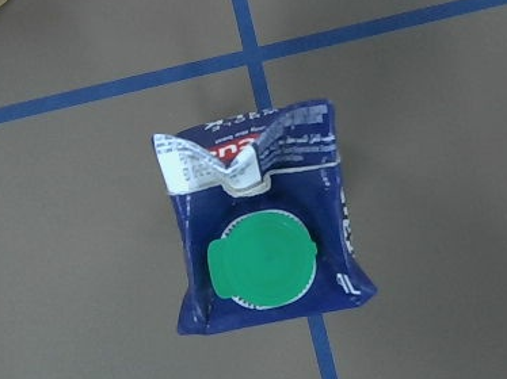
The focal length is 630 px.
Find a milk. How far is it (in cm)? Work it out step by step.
Pixel: (265, 217)
Opposite edges: (181, 232), (345, 201)
Apparent size = √((345 − 181)² + (232 − 201)²) = 167 px
Actual size ≈ 5.5 cm
Distance from the camera = focal length × actual size ÷ apparent size = 630 × 5.5 ÷ 167 = 20.7 cm
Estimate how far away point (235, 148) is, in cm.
23.9
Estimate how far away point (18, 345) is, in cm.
39.3
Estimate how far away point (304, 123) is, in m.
0.204
